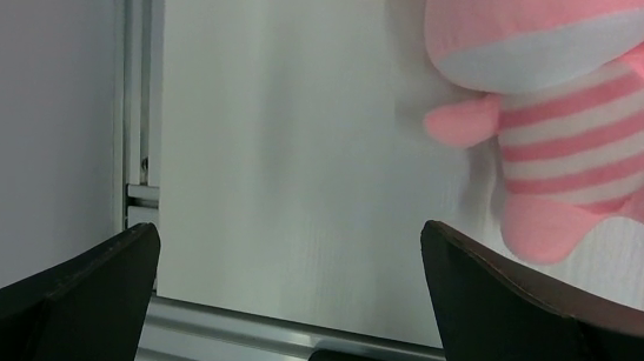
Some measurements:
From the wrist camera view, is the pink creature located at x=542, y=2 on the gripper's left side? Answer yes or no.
no
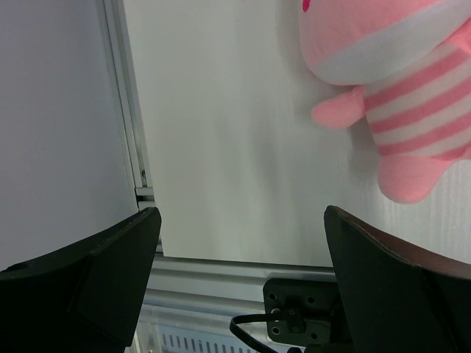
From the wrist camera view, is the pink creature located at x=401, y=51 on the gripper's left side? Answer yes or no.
no
